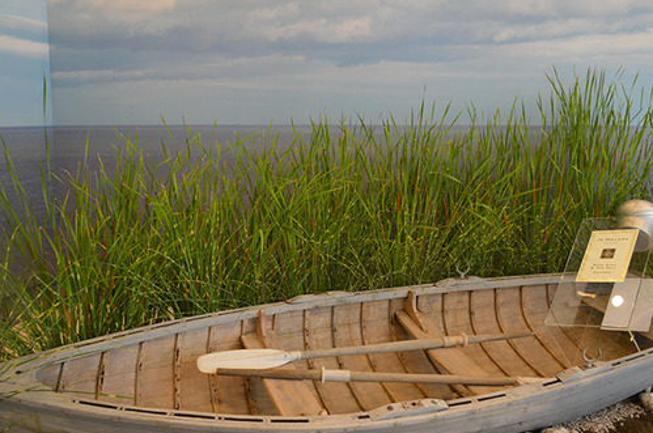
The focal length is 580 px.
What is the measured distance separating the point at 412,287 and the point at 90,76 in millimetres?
3240

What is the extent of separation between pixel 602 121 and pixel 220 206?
247 cm

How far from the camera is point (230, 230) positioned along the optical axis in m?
2.91

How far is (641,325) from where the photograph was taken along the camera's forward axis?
2.47 m

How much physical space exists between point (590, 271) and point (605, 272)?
0.06 m

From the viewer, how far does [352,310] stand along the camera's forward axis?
264 centimetres

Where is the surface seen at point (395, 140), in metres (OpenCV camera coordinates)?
(0.45, -0.49, 3.76)

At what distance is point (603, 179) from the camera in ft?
11.8

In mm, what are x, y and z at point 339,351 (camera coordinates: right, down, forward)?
(49, 503, 2190)

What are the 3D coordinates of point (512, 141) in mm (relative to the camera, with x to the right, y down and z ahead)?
(1201, -482, 3774)

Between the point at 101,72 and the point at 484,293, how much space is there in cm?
341

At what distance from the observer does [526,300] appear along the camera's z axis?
2956 millimetres

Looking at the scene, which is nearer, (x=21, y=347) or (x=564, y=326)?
(x=21, y=347)

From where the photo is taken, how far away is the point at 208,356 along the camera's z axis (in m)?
2.08

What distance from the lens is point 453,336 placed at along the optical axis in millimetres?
2361

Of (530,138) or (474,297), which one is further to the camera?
(530,138)

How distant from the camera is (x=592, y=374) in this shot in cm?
216

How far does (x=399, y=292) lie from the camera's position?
2722mm

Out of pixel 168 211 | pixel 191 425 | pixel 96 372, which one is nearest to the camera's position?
pixel 191 425

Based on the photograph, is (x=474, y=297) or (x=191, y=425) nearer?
(x=191, y=425)

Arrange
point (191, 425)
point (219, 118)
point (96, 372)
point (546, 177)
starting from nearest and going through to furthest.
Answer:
point (191, 425), point (96, 372), point (546, 177), point (219, 118)

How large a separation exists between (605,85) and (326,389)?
2939 mm

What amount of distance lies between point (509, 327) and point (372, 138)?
1.33 m
